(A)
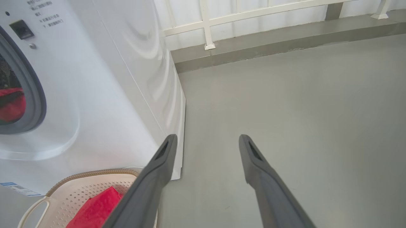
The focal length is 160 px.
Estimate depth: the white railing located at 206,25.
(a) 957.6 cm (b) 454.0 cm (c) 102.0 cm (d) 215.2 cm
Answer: c
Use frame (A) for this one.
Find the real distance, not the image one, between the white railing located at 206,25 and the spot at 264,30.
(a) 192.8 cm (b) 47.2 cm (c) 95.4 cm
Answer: b
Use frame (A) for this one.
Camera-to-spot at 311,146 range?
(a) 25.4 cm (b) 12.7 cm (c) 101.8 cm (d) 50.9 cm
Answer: d
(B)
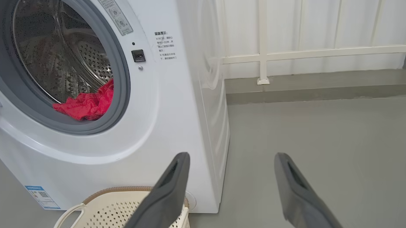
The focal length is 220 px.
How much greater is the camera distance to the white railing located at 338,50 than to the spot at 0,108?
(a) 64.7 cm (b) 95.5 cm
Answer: a
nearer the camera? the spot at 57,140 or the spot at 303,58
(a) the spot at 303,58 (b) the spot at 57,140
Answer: b
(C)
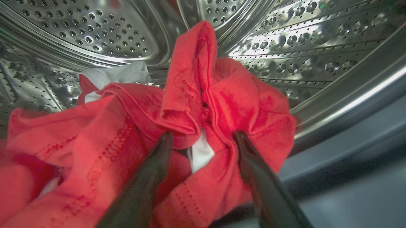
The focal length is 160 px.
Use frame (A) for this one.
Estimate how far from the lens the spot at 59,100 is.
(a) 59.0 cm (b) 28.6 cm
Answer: b
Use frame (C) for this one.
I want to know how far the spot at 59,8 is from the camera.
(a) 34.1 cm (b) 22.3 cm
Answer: b
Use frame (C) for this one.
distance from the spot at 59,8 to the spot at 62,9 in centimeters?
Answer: 0.4 cm
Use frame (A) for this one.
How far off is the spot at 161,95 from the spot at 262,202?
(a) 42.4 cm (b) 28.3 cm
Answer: a
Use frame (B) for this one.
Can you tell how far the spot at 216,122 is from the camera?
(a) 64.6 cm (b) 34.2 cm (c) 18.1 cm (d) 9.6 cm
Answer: a
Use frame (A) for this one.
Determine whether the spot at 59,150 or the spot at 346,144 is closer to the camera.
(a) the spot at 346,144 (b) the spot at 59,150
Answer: b
